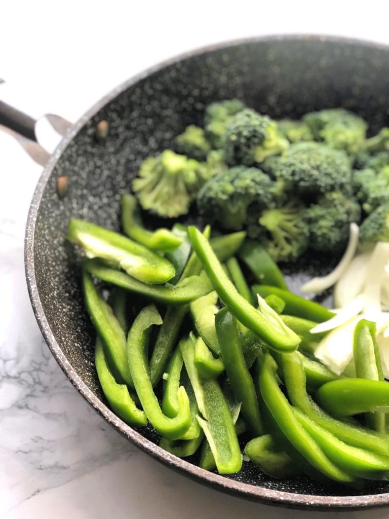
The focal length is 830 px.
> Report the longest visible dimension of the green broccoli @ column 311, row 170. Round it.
about 6 cm
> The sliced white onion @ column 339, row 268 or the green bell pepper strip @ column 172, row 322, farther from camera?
the sliced white onion
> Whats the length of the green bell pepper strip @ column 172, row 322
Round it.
about 9 cm
